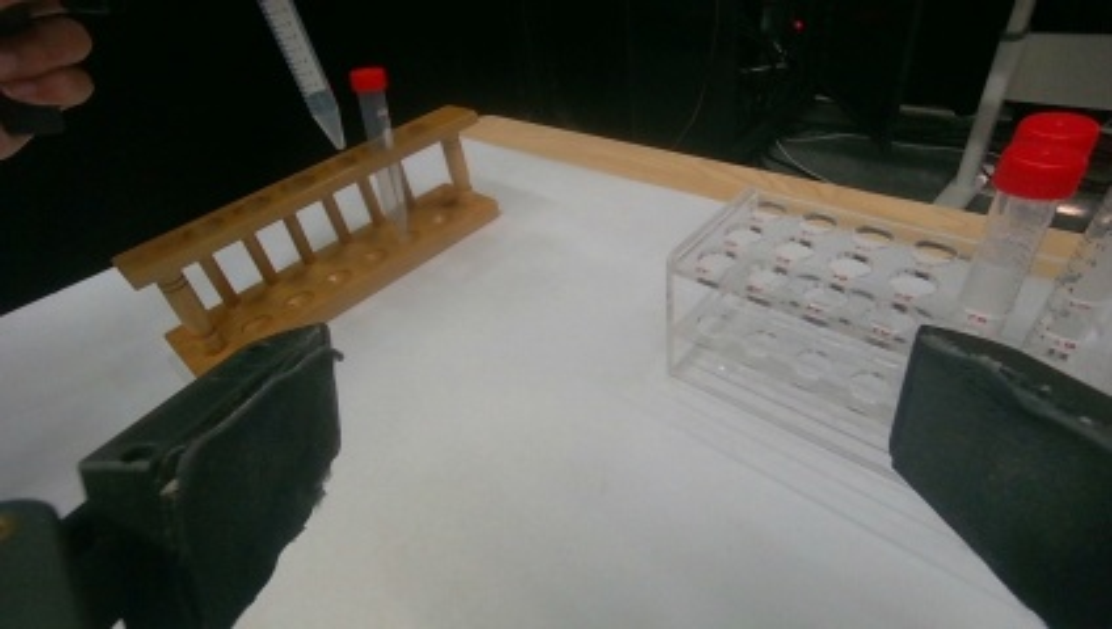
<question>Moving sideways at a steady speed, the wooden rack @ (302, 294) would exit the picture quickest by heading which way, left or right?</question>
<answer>left</answer>
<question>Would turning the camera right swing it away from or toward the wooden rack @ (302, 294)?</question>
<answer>away from</answer>
